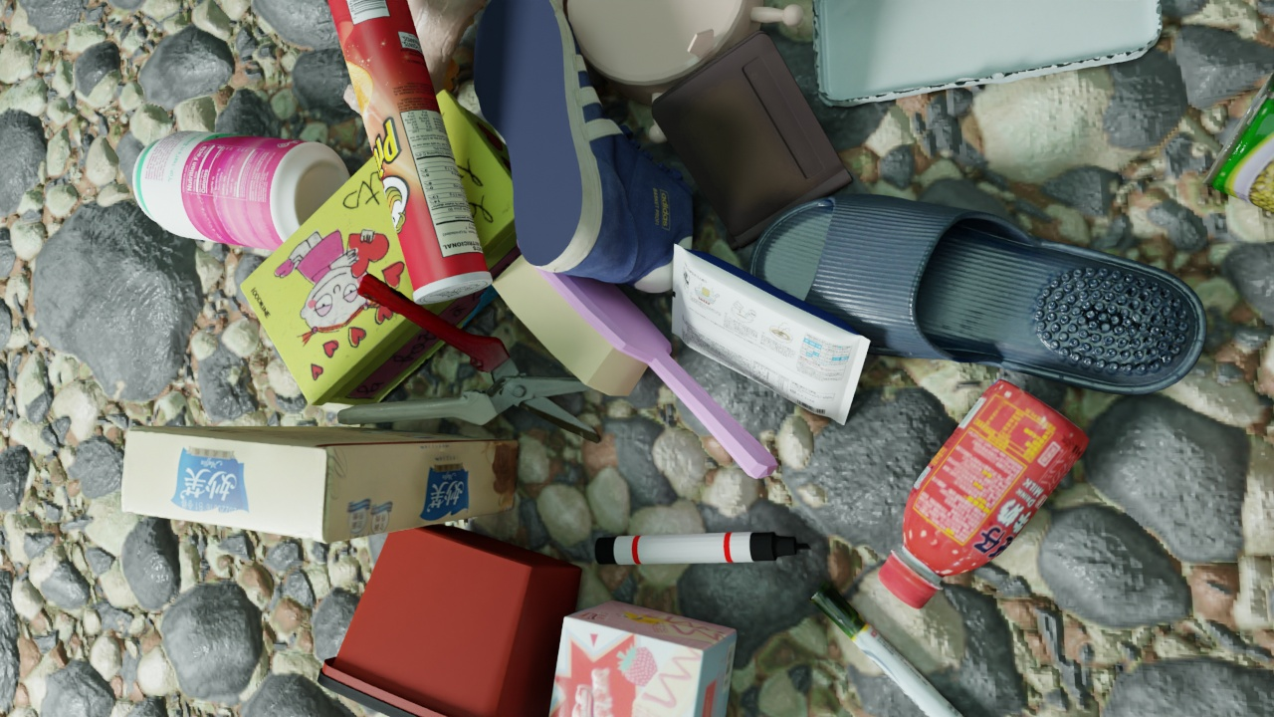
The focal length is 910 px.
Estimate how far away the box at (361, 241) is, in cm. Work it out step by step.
Edges: (283, 363), (504, 147)
Real size ≈ 22.9 cm
Size in the image = √((504 - 283)² + (363 - 147)²) = 309 px
Depth = focal length × real size / size in the image = 910 × 22.9 / 309 = 67.4 cm
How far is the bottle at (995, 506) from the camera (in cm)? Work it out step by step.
Edges: (1047, 405), (896, 597)
Real size ≈ 14.1 cm
Size in the image = √((1047 - 896)² + (597 - 405)²) = 244 px
Depth = focal length × real size / size in the image = 910 × 14.1 / 244 = 52.6 cm
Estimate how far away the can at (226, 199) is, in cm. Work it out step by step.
Edges: (136, 159), (347, 180)
Real size ≈ 17.1 cm
Size in the image = √((347 - 136)² + (180 - 159)²) = 212 px
Depth = focal length × real size / size in the image = 910 × 17.1 / 212 = 73.4 cm
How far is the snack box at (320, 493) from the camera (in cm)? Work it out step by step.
Edges: (120, 485), (515, 485)
Real size ≈ 26.1 cm
Size in the image = 515 - 120 = 395 px
Depth = focal length × real size / size in the image = 910 × 26.1 / 395 = 60.1 cm
